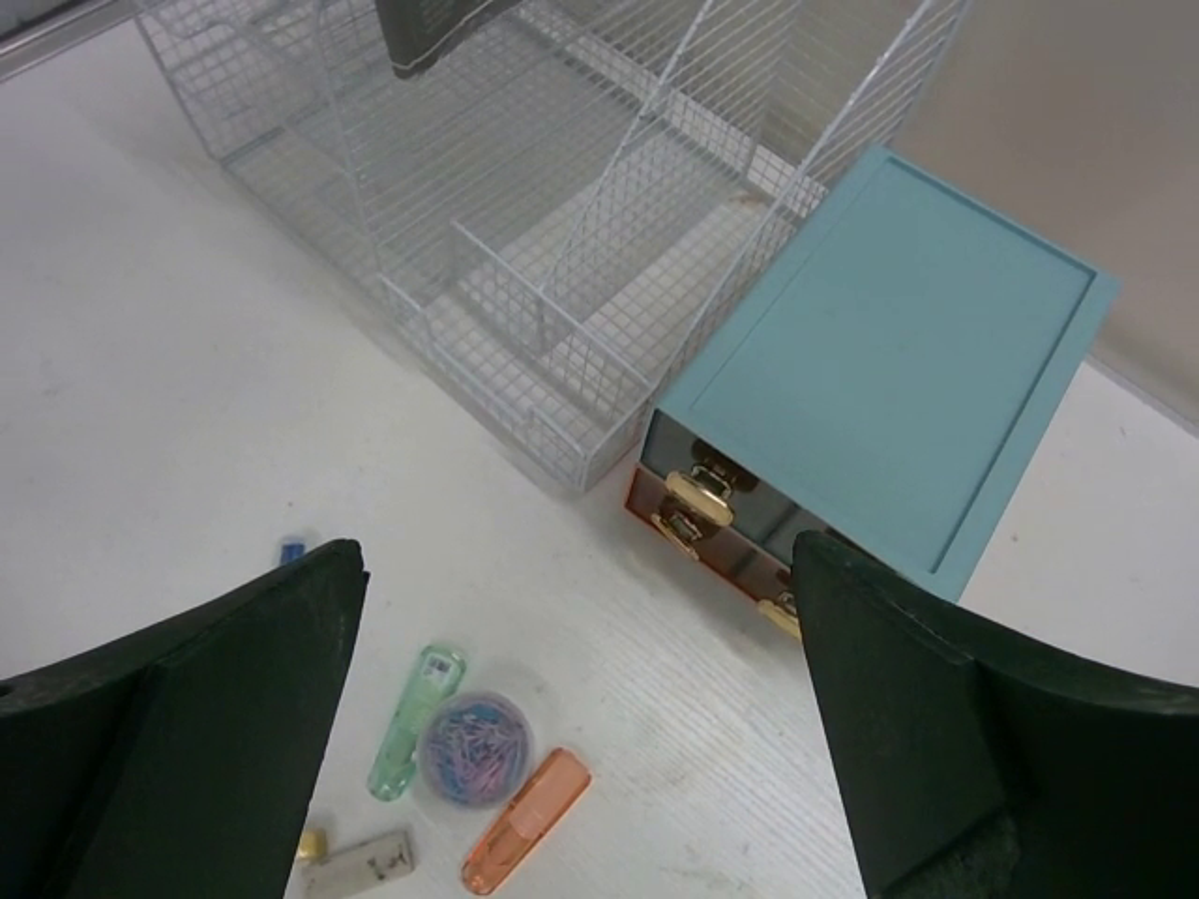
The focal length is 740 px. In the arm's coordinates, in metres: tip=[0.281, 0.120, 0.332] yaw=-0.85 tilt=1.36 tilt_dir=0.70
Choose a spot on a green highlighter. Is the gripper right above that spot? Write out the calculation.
Green highlighter: pixel (435, 678)
Spot straight below the gripper: (547, 740)
Gap right in the picture ≈ -0.064 m
Gap up in the picture ≈ 0.031 m
Picture right, in the arm's axes = (cos(yaw), sin(yaw)) = (cos(-0.85), sin(-0.85)) = (0.660, -0.751)
Picture up, in the arm's axes = (-sin(yaw), cos(yaw)) = (0.751, 0.660)
Move = gap right · picture right + gap up · picture up = -0.064 · (0.660, -0.751) + 0.031 · (0.751, 0.660) = (-0.019, 0.069) m
Goal = tip + move = (0.281, 0.120) + (-0.019, 0.069) = (0.262, 0.189) m
Length of the move = √((-0.019)² + 0.069²) = 0.072 m
Lined up (within 0.02 m)? 0.072 ≥ 0.02, so no
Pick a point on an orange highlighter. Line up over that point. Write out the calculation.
Orange highlighter: pixel (559, 781)
Spot straight below the gripper: (547, 740)
Gap right in the picture ≈ 0.007 m
Gap up in the picture ≈ -0.022 m
Picture right, in the arm's axes = (cos(yaw), sin(yaw)) = (cos(-0.85), sin(-0.85)) = (0.660, -0.751)
Picture up, in the arm's axes = (-sin(yaw), cos(yaw)) = (0.751, 0.660)
Move = gap right · picture right + gap up · picture up = 0.007 · (0.660, -0.751) + (-0.022) · (0.751, 0.660) = (-0.012, -0.020) m
Goal = tip + move = (0.281, 0.120) + (-0.012, -0.020) = (0.269, 0.100) m
Length of the move = √((-0.012)² + (-0.020)²) = 0.023 m
Lined up to begin with (within 0.02 m)? 0.023 ≥ 0.02, so no
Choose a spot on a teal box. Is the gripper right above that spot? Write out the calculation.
Teal box: pixel (872, 401)
Spot straight below the gripper: (547, 740)
Gap right in the picture ≈ 0.154 m
Gap up in the picture ≈ 0.140 m
Picture right, in the arm's axes = (cos(yaw), sin(yaw)) = (cos(-0.85), sin(-0.85)) = (0.660, -0.751)
Picture up, in the arm's axes = (-sin(yaw), cos(yaw)) = (0.751, 0.660)
Move = gap right · picture right + gap up · picture up = 0.154 · (0.660, -0.751) + 0.140 · (0.751, 0.660) = (0.207, -0.023) m
Goal = tip + move = (0.281, 0.120) + (0.207, -0.023) = (0.488, 0.097) m
Length of the move = √(0.207² + (-0.023)²) = 0.208 m
Lined up (within 0.02 m)? 0.208 ≥ 0.02, so no
